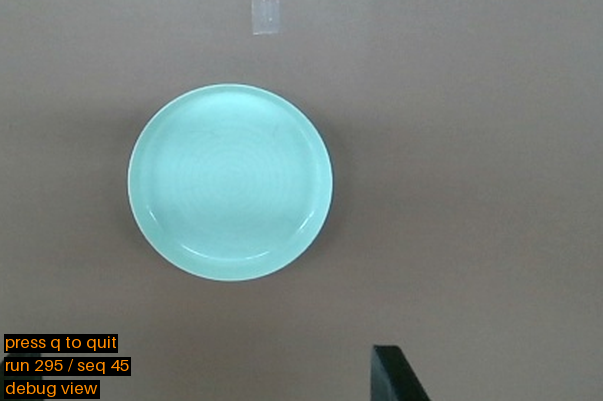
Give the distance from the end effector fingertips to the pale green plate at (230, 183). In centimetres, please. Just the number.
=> 35.6
